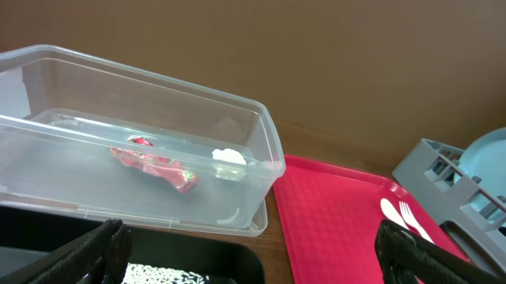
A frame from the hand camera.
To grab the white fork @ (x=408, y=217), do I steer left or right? right
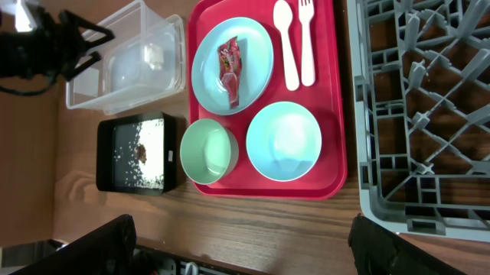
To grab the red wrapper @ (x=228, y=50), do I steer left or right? left
